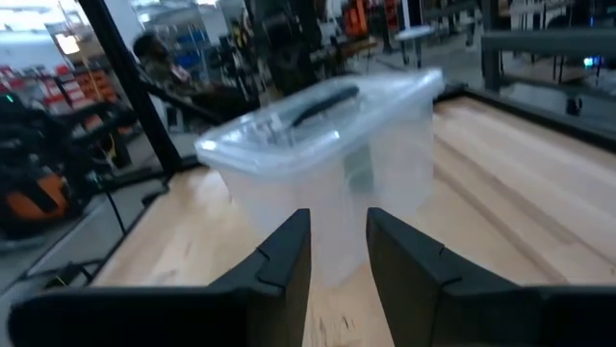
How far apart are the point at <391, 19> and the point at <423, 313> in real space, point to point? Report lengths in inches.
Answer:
approximately 168.6 inches
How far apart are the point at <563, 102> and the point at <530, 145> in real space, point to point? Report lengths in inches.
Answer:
approximately 92.1 inches
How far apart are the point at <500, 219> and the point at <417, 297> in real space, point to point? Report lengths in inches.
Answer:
approximately 13.3 inches
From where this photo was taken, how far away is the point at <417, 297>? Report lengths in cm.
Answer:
approximately 6.7 centimetres
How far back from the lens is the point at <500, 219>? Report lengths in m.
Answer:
approximately 0.343 metres
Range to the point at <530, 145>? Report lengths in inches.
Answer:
approximately 18.3 inches
